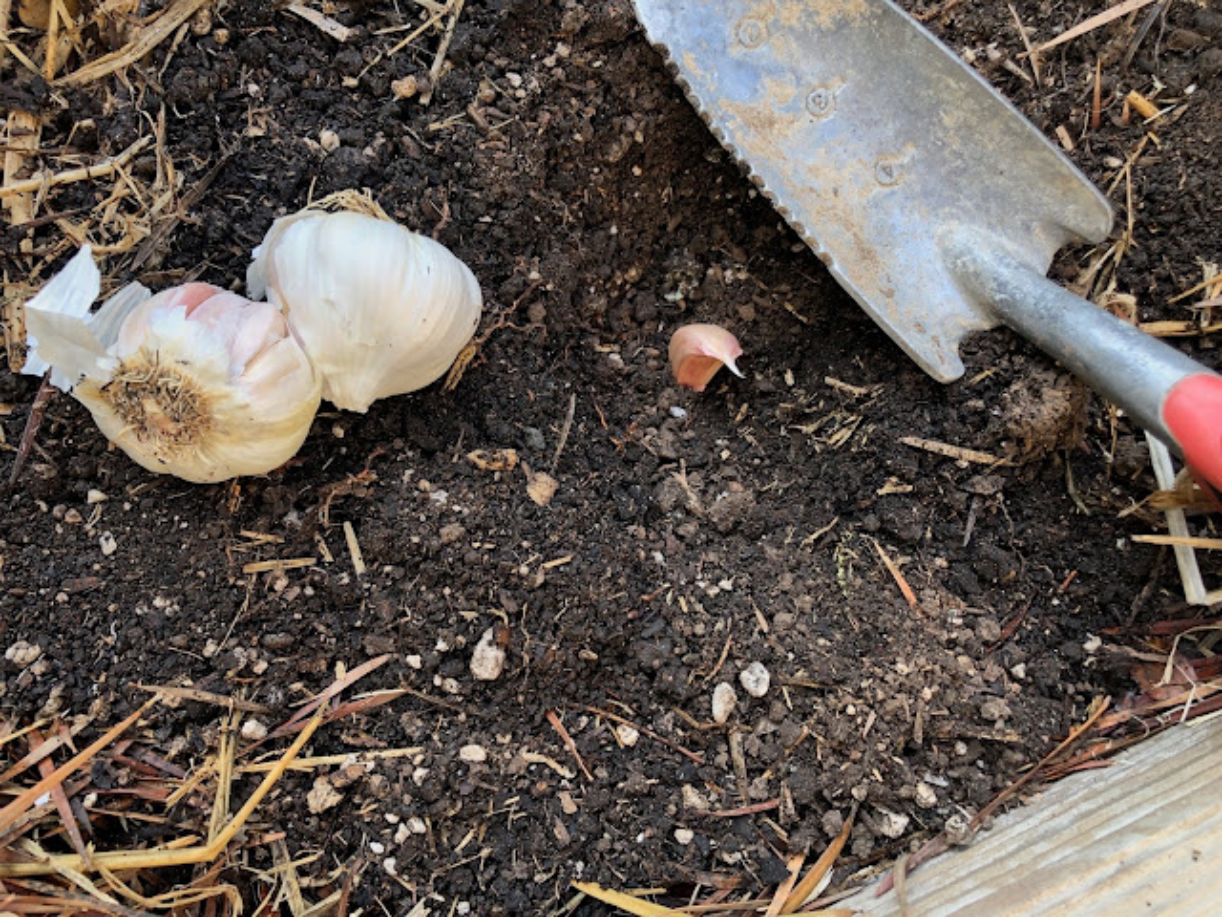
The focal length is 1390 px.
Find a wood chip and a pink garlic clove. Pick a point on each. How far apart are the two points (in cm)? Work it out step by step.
Wood chip: at (951, 451), depth ≈ 34.3 cm
Pink garlic clove: at (701, 354), depth ≈ 34.9 cm
Offset in the image plane ≈ 6.6 cm
Depth offset = 34.9 - 34.3 = 0.6 cm
Straight-line distance = sqrt(offset in the image plane^2 + depth offset^2) = sqrt(6.6^2 + 0.6^2) = 6.6 cm
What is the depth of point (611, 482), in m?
0.349
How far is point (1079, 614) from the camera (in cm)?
33.9
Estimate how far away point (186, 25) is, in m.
0.349
